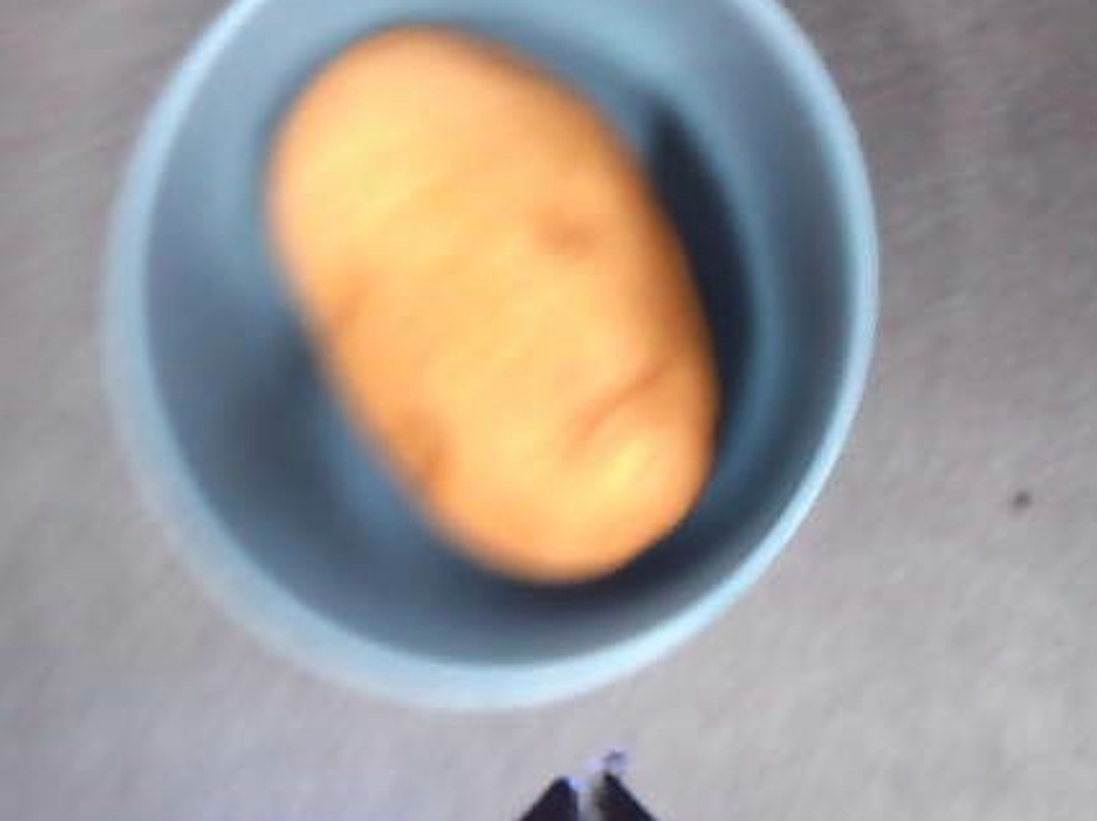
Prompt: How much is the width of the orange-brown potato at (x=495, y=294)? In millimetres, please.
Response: 61 millimetres

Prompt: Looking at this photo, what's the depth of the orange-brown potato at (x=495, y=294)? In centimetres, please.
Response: 17 centimetres

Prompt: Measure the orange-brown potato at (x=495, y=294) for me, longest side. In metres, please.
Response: 0.09 metres

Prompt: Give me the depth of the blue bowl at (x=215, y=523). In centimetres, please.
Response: 19 centimetres

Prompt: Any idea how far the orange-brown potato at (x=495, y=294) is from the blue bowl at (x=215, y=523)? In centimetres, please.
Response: 6 centimetres

